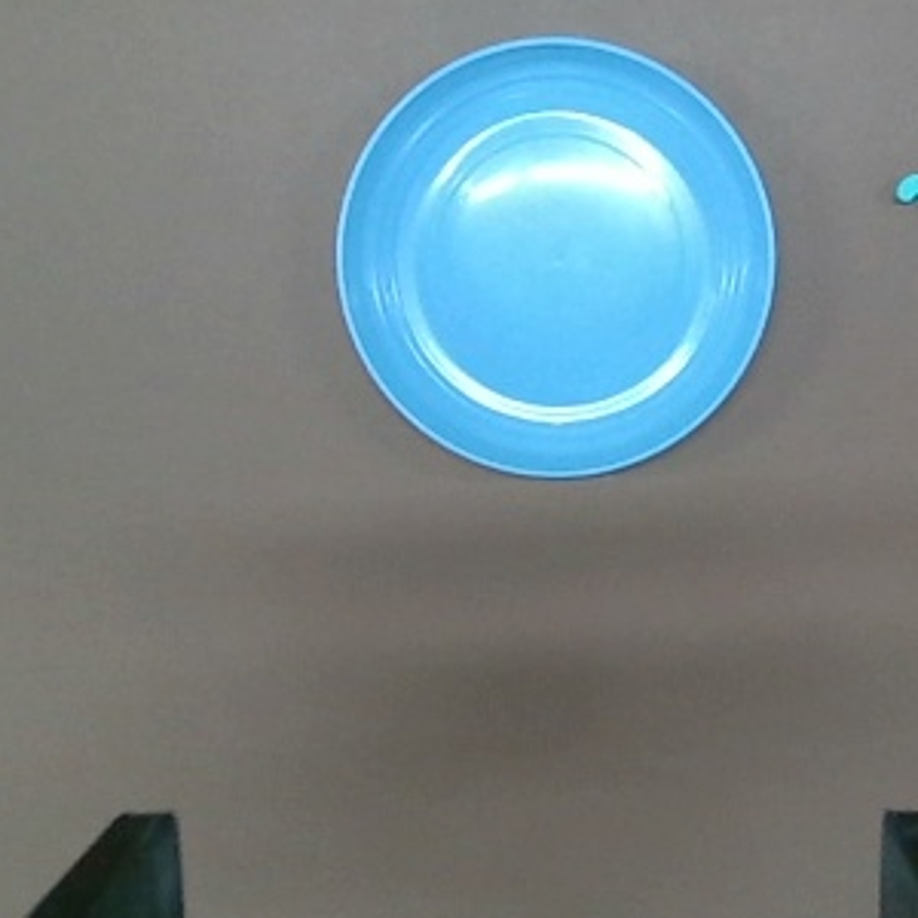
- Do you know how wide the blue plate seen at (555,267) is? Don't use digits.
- eight inches
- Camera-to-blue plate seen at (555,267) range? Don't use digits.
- twenty-two inches
